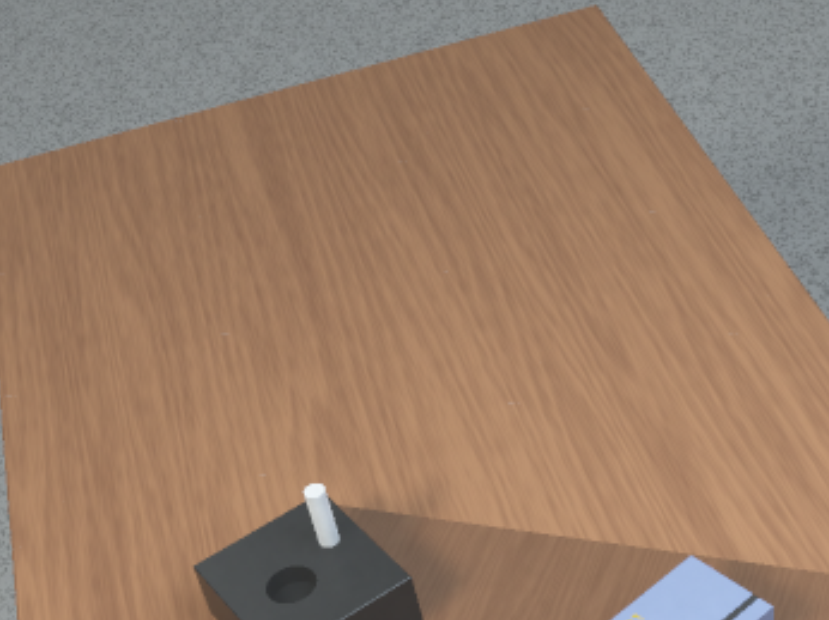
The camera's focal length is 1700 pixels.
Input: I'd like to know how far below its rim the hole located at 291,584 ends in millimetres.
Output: 12
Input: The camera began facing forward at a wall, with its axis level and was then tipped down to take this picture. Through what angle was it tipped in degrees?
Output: 36
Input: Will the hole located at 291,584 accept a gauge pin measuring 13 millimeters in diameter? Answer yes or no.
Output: yes
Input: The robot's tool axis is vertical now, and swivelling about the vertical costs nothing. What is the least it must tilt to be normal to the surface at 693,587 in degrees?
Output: 0
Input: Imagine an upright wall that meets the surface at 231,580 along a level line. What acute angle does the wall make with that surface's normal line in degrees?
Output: 0
